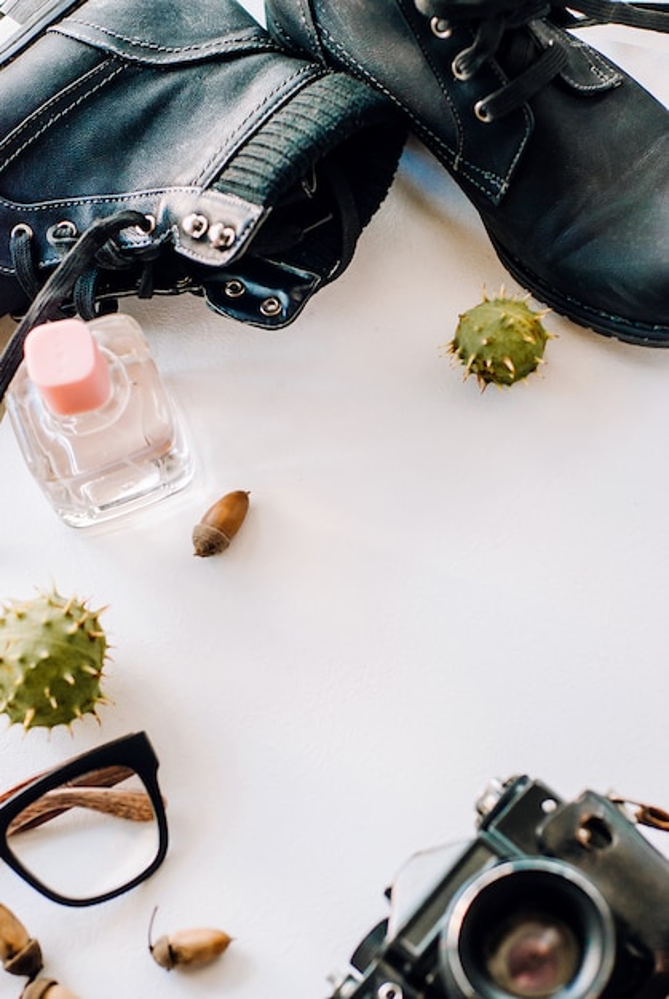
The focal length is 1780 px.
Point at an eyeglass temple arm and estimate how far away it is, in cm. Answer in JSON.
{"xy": [83, 800], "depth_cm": 63.1}
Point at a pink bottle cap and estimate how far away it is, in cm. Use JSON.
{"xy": [67, 367], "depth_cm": 58.5}
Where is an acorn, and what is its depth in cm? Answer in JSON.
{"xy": [187, 947], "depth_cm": 61.0}
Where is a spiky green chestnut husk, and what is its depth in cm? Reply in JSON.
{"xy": [500, 340], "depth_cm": 66.4}
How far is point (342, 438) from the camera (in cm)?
68.7
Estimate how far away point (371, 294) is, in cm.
71.0
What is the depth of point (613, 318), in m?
0.693
